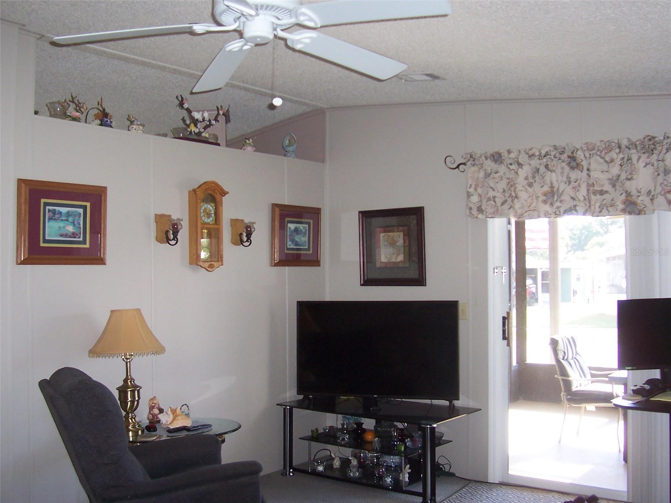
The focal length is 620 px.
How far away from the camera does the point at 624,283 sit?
13.4ft

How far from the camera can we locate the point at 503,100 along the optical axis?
13.7 ft

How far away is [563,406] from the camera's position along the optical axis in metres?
5.99

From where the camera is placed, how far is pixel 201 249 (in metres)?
4.00

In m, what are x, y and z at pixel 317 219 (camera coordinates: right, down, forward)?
(-0.14, -0.25, 4.79)

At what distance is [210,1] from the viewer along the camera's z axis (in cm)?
268

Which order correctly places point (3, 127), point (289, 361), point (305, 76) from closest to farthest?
1. point (3, 127)
2. point (305, 76)
3. point (289, 361)

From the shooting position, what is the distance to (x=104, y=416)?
2.44 m

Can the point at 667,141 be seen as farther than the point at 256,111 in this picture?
No

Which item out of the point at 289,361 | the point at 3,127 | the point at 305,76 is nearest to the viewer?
the point at 3,127

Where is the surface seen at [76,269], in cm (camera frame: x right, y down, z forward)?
(-143, 10, 342)

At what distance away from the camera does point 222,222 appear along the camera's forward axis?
4125 millimetres

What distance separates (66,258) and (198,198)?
0.92 metres

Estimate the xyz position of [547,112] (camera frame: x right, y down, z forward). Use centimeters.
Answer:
(139, -91, 405)

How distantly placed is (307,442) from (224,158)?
2196 millimetres

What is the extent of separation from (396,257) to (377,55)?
2336 mm

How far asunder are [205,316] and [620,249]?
281cm

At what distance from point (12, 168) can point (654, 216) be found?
364 centimetres

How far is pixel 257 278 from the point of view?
14.4 ft

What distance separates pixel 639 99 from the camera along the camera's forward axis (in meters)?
3.80

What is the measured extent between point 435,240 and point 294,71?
155 cm

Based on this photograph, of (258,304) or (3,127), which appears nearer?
(3,127)
